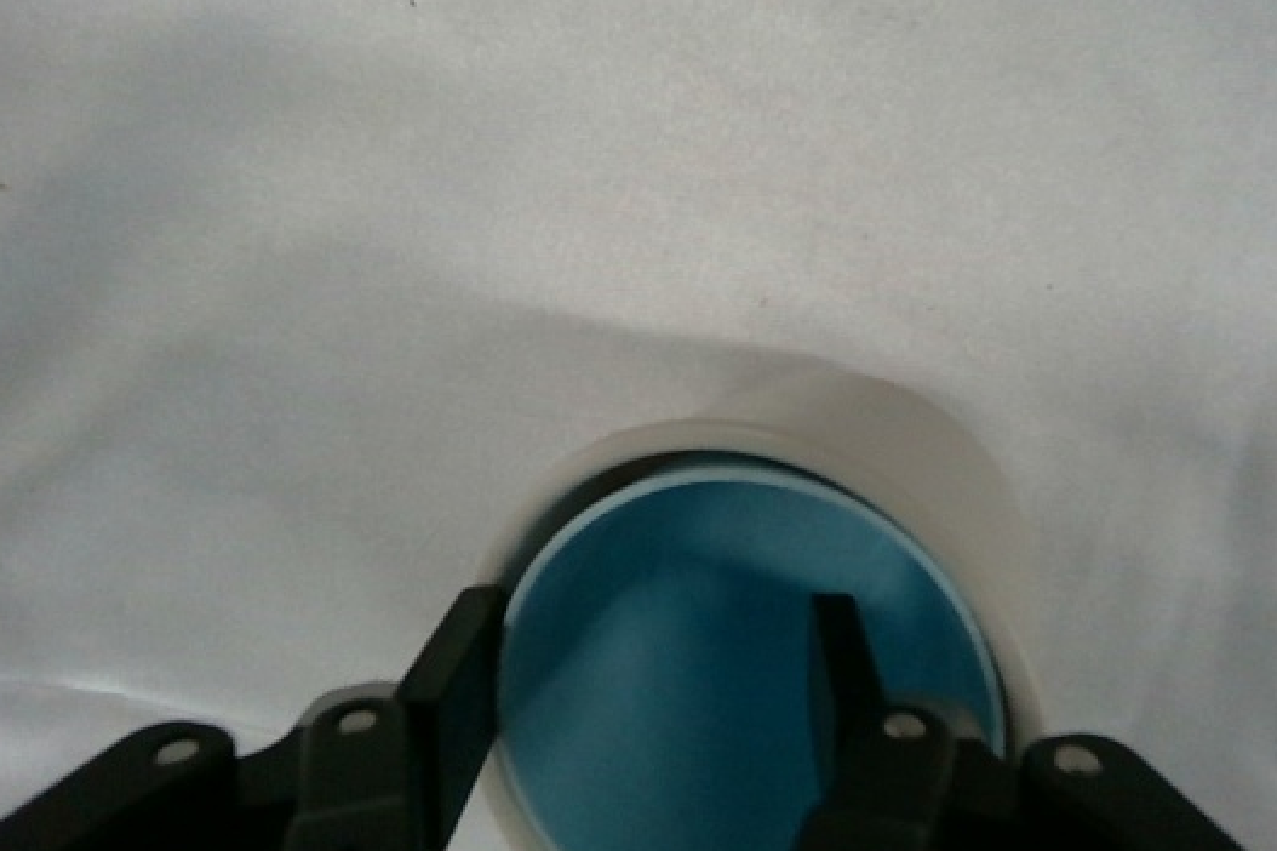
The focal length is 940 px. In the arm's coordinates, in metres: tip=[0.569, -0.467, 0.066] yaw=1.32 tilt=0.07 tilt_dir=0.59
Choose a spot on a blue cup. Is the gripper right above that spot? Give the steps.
Blue cup: pixel (735, 692)
Going straight down, the gripper lands at: (658, 652)
Error right in the image ≈ 0.014 m
Error up in the image ≈ -0.009 m
Image right, in the arm's axes = (cos(yaw), sin(yaw)) = (cos(1.32), sin(1.32)) = (0.248, 0.969)
Image up, in the arm's axes = (-sin(yaw), cos(yaw)) = (-0.969, 0.248)
Move = error right × image right + error up × image up = 0.014 × (0.248, 0.969) + (-0.009) × (-0.969, 0.248) = (0.012, 0.011) m
New position = tip + move = (0.569, -0.467) + (0.012, 0.011) = (0.581, -0.456) m
Length of the move = √(0.012² + 0.011²) = 0.016 m
Lined up (within 0.02 m)? 0.016 < 0.02, so yes
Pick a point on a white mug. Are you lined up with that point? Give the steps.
White mug: pixel (965, 473)
Going straight down, the gripper lands at: (658, 652)
Error right in the image ≈ 0.071 m
Error up in the image ≈ 0.016 m
Image right, in the arm's axes = (cos(yaw), sin(yaw)) = (cos(1.32), sin(1.32)) = (0.248, 0.969)
Image up, in the arm's axes = (-sin(yaw), cos(yaw)) = (-0.969, 0.248)
Move = error right × image right + error up × image up = 0.071 × (0.248, 0.969) + 0.016 × (-0.969, 0.248) = (0.002, 0.073) m
New position = tip + move = (0.569, -0.467) + (0.002, 0.073) = (0.571, -0.394) m
Length of the move = √(0.002² + 0.073²) = 0.073 m
Lined up (within 0.02 m)? 0.073 ≥ 0.02, so no
